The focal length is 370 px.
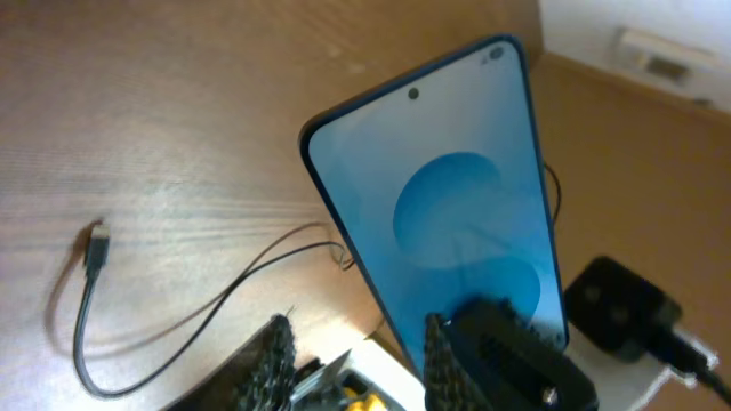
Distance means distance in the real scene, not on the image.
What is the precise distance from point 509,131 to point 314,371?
2.197 ft

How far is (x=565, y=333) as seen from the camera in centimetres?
17.8

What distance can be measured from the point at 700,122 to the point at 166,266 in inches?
35.58

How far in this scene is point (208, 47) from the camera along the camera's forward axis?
20.8cm

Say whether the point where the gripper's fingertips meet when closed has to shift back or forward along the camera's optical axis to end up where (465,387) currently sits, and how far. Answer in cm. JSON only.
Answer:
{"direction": "back", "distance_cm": 3.0}

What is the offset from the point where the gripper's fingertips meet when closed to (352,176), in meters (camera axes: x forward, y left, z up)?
(0.022, 0.003, 0.043)

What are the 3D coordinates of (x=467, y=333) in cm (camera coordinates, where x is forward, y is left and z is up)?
(15.3, -4.2, -5.3)

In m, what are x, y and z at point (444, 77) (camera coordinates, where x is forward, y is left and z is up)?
(0.112, -0.024, 0.039)

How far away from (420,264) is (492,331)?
4.8cm

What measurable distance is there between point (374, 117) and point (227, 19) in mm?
148

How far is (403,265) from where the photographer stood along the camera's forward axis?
0.442 ft

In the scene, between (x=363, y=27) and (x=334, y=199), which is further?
(x=363, y=27)

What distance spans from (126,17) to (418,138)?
0.152 meters

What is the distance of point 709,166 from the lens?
0.680 meters

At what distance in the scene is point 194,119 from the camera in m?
0.225

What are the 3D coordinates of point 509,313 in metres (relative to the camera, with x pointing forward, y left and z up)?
(0.157, -0.061, -0.046)

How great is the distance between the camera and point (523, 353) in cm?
15.8

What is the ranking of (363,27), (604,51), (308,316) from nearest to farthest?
1. (363,27)
2. (308,316)
3. (604,51)

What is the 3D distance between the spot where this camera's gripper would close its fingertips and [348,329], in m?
0.697

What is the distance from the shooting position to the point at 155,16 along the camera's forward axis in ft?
0.587

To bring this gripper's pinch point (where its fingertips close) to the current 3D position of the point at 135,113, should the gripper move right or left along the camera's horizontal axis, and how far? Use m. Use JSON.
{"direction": "left", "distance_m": 0.122}

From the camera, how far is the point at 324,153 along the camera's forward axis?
0.368 feet

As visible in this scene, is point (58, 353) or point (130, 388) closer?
point (58, 353)

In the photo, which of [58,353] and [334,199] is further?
[58,353]

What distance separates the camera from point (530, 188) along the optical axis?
0.137 metres

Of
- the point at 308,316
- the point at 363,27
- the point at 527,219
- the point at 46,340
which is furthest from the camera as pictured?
the point at 308,316

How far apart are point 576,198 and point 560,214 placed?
46 millimetres
